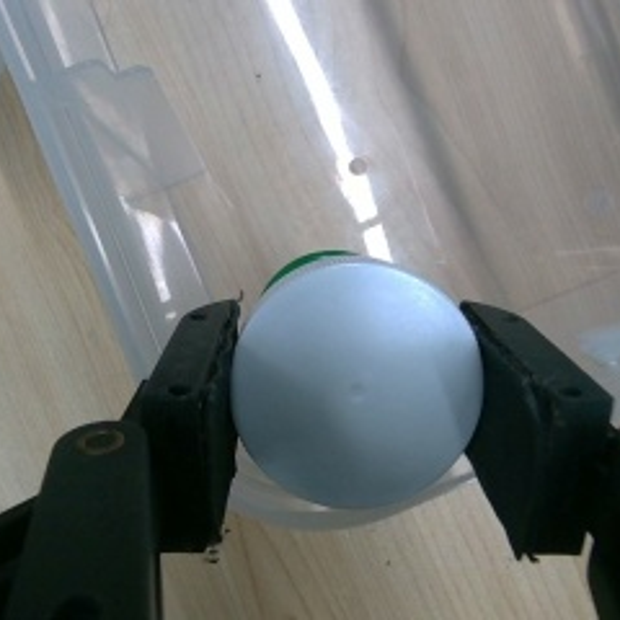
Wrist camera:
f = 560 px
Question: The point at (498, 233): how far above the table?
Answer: 0.000 m

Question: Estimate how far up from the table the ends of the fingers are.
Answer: 0.094 m

